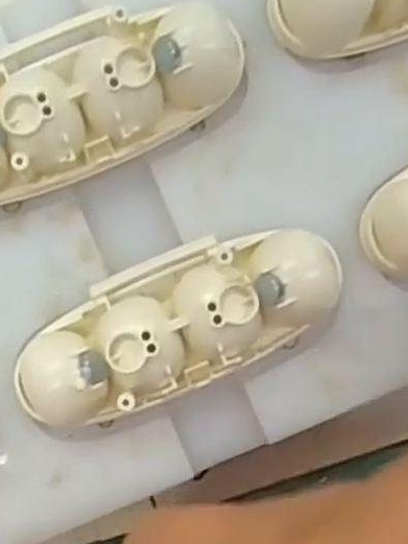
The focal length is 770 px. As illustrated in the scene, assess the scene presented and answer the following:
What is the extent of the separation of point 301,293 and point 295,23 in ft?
0.17

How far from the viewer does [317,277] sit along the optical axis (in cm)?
14.3

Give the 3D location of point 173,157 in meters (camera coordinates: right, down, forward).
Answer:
(-0.006, -0.022, 0.153)

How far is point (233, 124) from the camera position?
15.4cm

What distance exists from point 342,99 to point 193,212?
0.118 feet

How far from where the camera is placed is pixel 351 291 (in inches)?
6.11

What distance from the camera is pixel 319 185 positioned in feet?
0.51

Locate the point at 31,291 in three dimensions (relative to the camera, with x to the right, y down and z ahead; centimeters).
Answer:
(-3.4, 0.4, 14.8)

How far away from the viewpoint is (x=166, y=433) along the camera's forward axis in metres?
0.15

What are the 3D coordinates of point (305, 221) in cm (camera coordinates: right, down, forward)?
(2.0, -1.0, 15.5)

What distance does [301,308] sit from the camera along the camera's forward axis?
5.53 inches

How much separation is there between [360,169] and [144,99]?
0.04 meters

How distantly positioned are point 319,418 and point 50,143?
0.07 m

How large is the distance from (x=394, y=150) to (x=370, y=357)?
40 mm

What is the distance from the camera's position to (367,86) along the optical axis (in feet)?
0.52

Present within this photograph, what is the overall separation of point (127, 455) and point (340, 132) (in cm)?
7.5

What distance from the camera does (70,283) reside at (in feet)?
0.49

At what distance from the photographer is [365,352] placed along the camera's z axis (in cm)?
15.3
